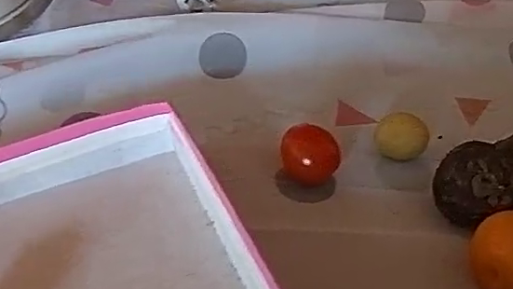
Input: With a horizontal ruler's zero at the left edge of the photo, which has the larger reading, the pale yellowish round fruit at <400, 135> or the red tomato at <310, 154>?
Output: the pale yellowish round fruit
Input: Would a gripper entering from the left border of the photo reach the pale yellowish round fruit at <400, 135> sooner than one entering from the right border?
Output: no
